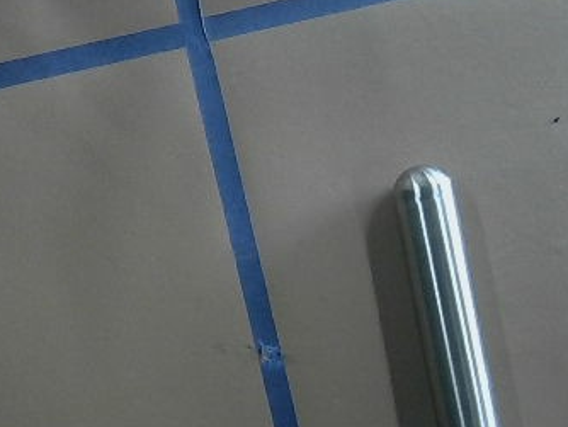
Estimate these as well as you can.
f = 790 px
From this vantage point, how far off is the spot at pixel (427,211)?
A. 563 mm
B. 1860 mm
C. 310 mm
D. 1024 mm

C

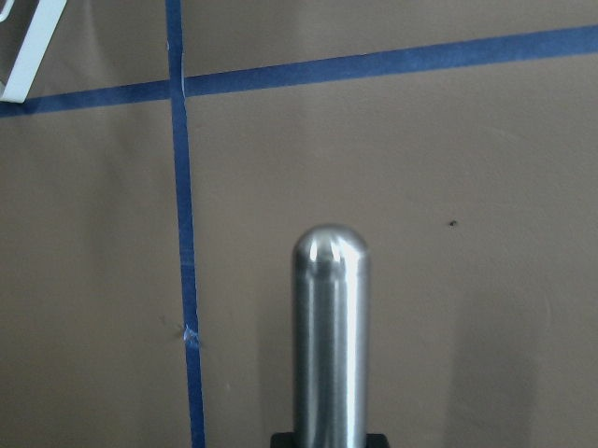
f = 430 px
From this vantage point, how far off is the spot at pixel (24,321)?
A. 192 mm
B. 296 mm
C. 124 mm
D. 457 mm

B

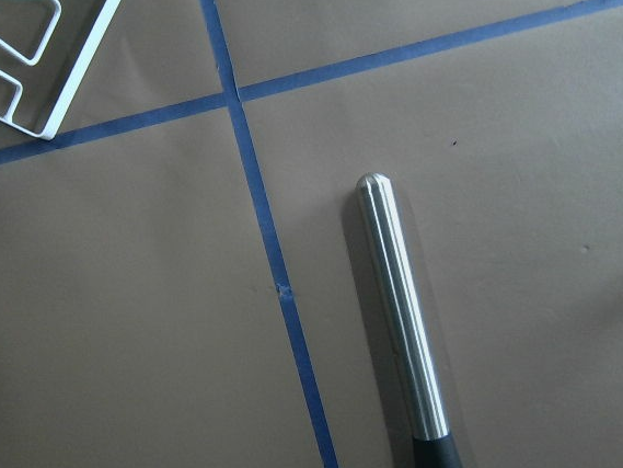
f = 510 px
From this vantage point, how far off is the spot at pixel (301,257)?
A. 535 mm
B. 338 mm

B

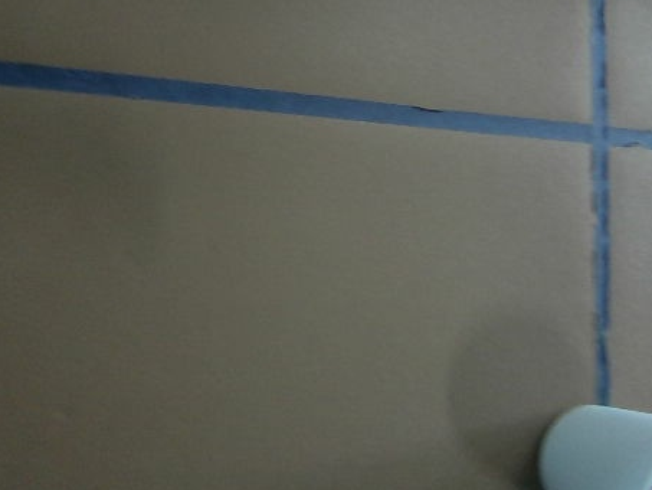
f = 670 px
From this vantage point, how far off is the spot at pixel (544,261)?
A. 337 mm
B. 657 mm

A

